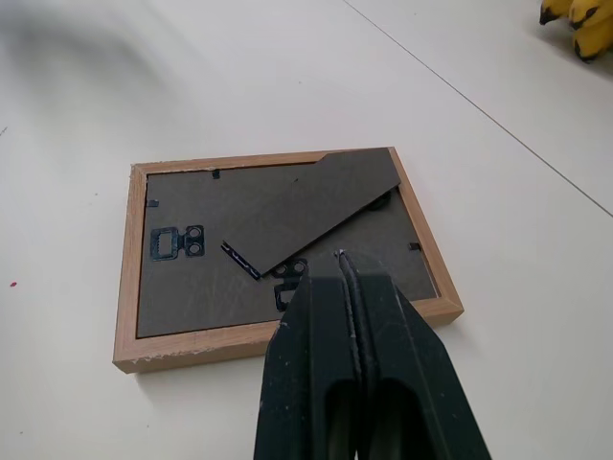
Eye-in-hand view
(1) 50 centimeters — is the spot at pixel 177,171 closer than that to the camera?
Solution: Yes
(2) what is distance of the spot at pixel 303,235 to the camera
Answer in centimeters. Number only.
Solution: 18.6
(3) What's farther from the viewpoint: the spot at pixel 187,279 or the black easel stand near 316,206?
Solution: black easel stand near 316,206
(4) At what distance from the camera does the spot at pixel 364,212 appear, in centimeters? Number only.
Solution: 20.8
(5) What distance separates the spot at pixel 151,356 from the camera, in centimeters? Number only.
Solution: 15.1
